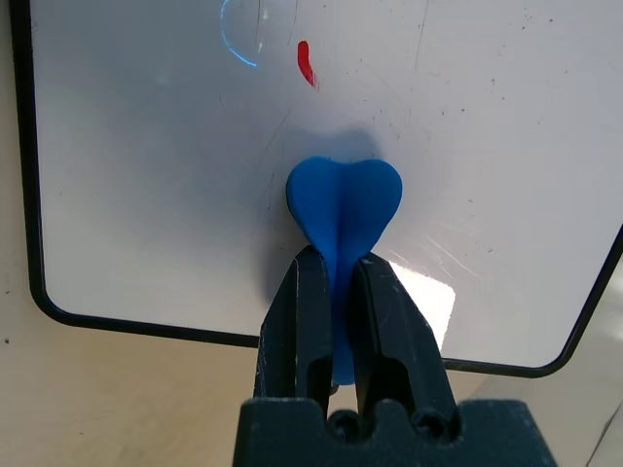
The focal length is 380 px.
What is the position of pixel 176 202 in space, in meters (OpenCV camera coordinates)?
(-0.043, -0.010, 0.128)

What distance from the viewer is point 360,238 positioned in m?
0.114

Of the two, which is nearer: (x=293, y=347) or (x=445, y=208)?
(x=293, y=347)

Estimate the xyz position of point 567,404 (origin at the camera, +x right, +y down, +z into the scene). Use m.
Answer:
(0.137, 0.090, 0.200)

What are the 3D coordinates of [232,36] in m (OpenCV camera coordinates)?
(-0.022, -0.058, 0.112)

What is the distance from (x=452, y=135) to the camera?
0.413 ft

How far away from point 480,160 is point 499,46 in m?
0.035

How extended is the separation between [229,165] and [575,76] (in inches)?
4.52

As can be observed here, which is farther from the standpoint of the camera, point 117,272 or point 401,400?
point 117,272

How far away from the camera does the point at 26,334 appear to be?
0.138 metres

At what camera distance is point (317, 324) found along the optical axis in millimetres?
86

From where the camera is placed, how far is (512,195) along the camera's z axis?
0.134m

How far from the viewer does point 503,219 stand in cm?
13.7

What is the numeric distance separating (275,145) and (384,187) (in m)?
0.038

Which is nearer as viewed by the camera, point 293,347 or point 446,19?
point 293,347

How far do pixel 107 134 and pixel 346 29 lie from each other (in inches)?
3.17

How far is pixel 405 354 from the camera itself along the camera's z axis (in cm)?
7.9

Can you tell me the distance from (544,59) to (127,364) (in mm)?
191

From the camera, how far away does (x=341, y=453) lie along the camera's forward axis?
0.182 ft

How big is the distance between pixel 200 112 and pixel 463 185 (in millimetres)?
91

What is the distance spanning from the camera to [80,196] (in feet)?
0.414
